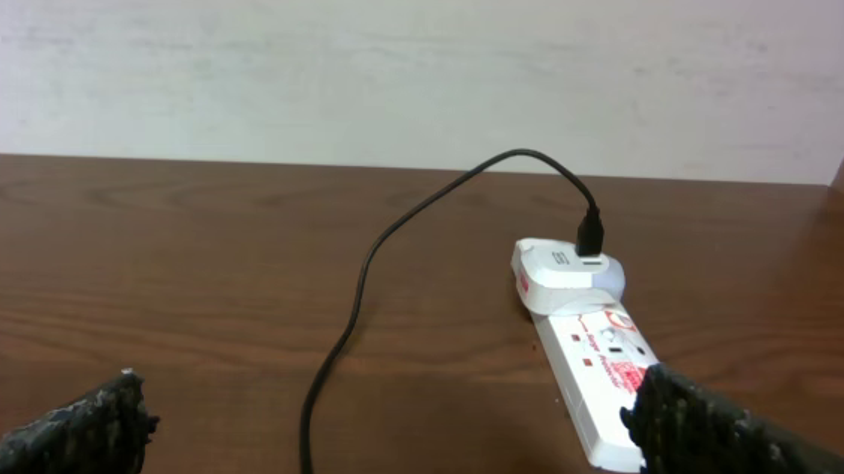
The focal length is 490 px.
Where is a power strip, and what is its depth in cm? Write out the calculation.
Position in the image: (599, 352)
Edge pixels: (551, 367), (638, 331)
Size in pixels = sqrt((638 - 551)**2 + (367 - 331)**2) = 94 px
Physical size ~ 6.1 cm
Distance = focal length * physical size / size in pixels = 490 * 6.1 / 94 = 31.8 cm
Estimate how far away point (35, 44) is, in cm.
53.6
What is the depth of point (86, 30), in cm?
52.8
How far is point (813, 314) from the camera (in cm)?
37.9
